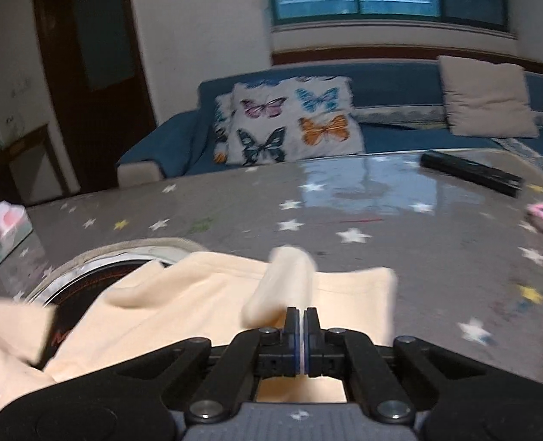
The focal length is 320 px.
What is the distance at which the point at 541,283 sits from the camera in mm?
209

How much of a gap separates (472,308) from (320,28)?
2.27m

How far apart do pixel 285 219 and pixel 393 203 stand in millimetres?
130

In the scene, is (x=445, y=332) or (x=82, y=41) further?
(x=82, y=41)

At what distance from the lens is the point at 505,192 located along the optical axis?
13.31 inches

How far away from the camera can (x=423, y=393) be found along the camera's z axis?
60 mm

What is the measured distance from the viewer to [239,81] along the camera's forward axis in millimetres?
1644

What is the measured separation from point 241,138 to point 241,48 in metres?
0.72

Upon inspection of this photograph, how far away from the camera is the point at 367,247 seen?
0.30 metres

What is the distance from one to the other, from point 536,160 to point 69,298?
1711 mm

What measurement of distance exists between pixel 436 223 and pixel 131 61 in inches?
90.95

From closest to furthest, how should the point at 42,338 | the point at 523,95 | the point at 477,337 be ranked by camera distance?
the point at 477,337
the point at 42,338
the point at 523,95

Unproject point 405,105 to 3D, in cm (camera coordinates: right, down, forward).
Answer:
(73.1, -65.1, 158.9)

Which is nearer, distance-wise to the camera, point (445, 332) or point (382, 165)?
point (445, 332)

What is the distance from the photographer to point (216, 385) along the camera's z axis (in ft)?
0.21

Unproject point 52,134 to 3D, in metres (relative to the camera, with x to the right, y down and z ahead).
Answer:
(-1.720, -0.690, 2.010)

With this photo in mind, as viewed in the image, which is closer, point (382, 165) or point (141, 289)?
point (141, 289)

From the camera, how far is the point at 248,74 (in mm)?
1642

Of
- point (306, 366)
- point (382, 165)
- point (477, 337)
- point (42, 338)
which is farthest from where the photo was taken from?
point (382, 165)

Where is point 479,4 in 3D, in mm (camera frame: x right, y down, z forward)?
(1677, -1870, 1804)

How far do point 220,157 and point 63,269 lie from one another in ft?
3.88

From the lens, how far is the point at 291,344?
0.10 m

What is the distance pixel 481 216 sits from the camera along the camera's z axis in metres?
0.31
